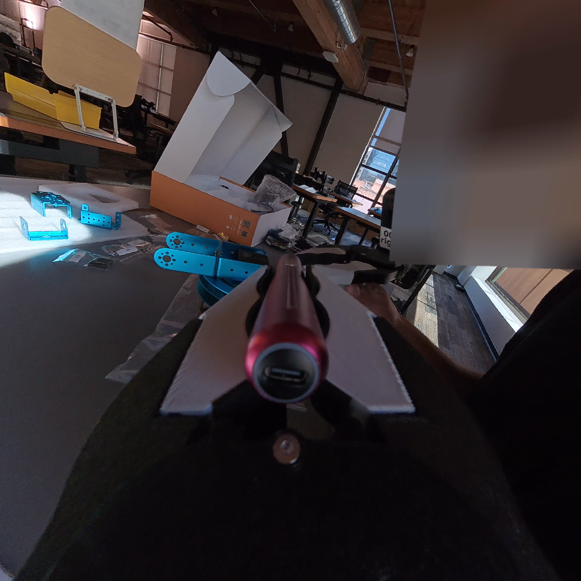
**Question:** Could you estimate how far the open orange-and-white box at (216, 201) is from the camera in inches?
**Answer:** 22.7

**Question:** Judging from the image, how far is the assembly at (213, 261) from the magenta electric screwdriver at (284, 317) in inches?
**Answer:** 9.2

**Question:** Kindly provide the distance between the open orange-and-white box at (216, 201) and pixel (45, 494). Measure in inches.
**Answer:** 21.4

**Question:** Please report how much more distance separates the camera from pixel (132, 257) than from the magenta electric screwdriver at (284, 317). Measure in inches.
**Answer:** 13.3

**Question:** Figure out whether pixel (140, 152) or pixel (523, 333) is nearer the camera.
**Answer:** pixel (523, 333)

